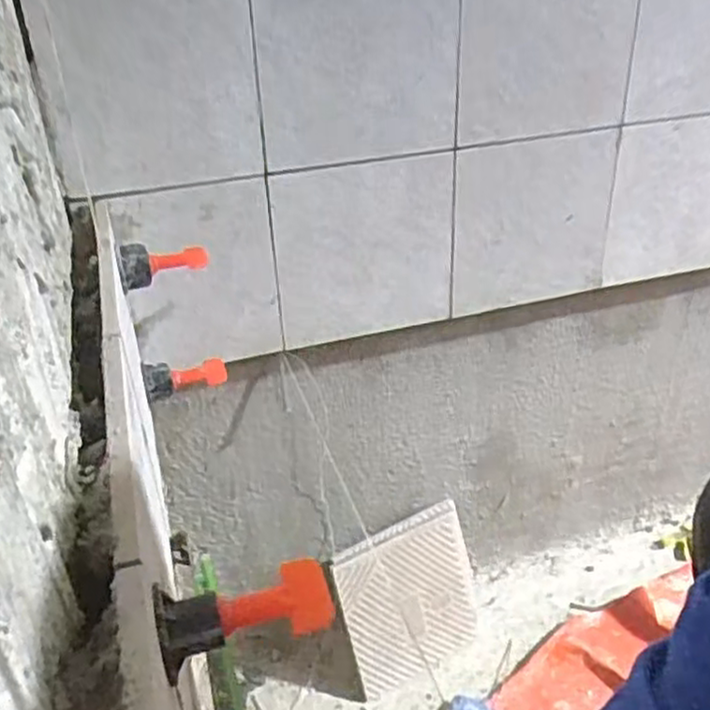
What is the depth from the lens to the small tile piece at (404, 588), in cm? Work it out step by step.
Edge pixels: (450, 499), (367, 702)
Physical size across the line of sight ~ 22.8 cm
Size in the image = sqrt((450 - 367)**2 + (702 - 499)**2) = 219 px
Focal length ~ 750 px
Distance from the camera = focal length * physical size / size in the image = 750 * 22.8 / 219 = 78.1 cm
